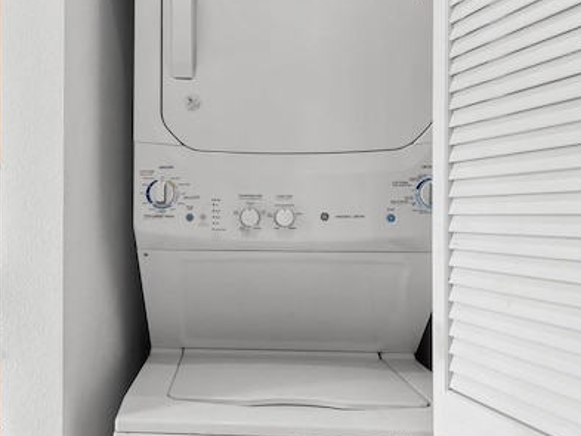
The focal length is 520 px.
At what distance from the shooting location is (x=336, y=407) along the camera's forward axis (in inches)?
44.1

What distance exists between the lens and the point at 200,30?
1292mm

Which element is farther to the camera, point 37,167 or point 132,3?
point 132,3

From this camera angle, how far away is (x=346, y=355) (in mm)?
1443

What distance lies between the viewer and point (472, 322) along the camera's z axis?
889 mm

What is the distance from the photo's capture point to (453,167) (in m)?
0.94

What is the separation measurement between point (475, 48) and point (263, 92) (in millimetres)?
552

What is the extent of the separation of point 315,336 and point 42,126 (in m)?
0.86

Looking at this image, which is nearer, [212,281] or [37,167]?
[37,167]

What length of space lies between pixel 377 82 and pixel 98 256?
804 millimetres

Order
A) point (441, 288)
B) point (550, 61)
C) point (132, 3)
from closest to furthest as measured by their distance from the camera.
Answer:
point (550, 61)
point (441, 288)
point (132, 3)

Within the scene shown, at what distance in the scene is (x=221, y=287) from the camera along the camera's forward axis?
136 centimetres

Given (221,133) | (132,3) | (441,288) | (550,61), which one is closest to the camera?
(550,61)

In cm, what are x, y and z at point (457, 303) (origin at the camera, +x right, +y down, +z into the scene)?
(29, 15, 93)

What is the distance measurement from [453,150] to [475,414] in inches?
17.5

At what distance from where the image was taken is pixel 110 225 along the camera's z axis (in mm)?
1318

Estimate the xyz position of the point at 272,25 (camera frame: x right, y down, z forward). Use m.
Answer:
(-0.05, -0.48, 1.30)

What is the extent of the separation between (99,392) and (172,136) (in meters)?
0.65

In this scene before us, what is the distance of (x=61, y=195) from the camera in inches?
40.4

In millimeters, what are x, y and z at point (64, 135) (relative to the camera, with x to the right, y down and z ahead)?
(-455, -166, 1026)

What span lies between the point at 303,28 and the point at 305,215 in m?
0.46

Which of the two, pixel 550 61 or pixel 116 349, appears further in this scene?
pixel 116 349

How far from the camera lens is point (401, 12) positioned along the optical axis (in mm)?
1307
